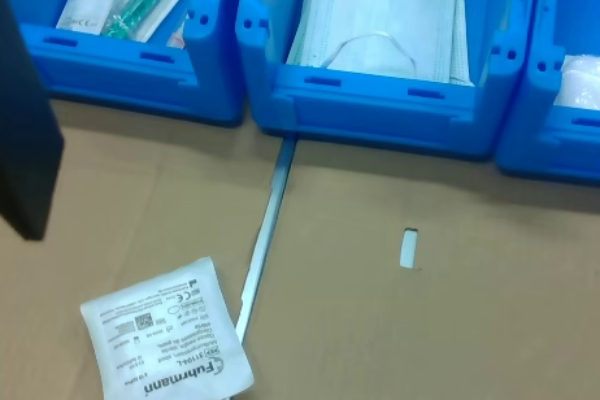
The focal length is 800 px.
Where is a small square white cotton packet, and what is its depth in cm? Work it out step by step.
Pixel: (166, 348)
Opposite edges: (100, 374), (232, 323)
Apparent size = √((232 − 100)² + (374 − 323)²) = 142 px
Real size ≈ 7.1 cm
Distance = focal length × real size / apparent size = 800 × 7.1 / 142 = 40.0 cm
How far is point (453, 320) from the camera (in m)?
0.447
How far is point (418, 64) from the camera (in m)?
0.513
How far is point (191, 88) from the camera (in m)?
0.477
